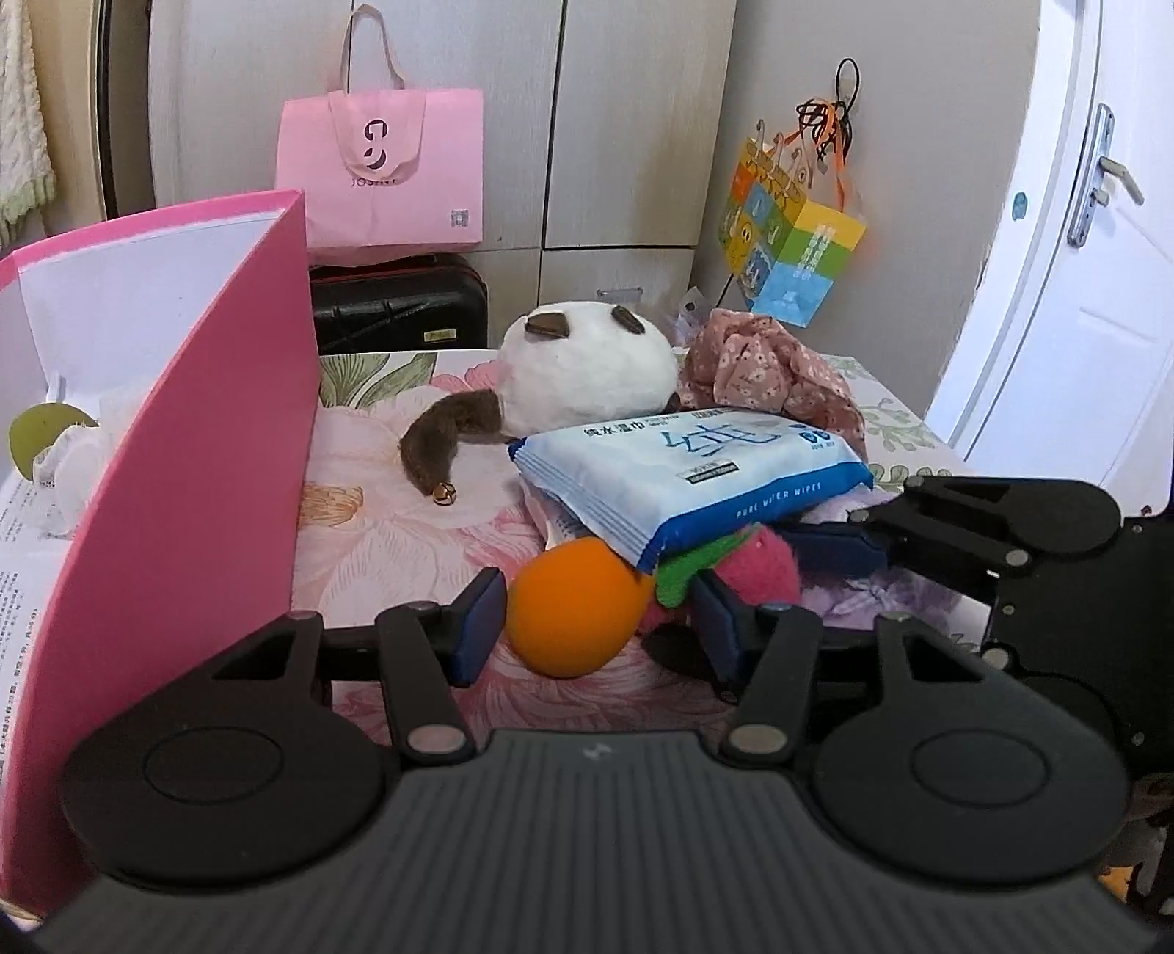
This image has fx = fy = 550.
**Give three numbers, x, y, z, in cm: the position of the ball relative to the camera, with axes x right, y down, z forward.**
(-0.7, 4.3, 14.4)

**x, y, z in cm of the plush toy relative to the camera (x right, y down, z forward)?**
(-0.2, -3.1, 22.4)

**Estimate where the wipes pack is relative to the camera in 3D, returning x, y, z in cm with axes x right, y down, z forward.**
(2.9, 0.7, 16.1)

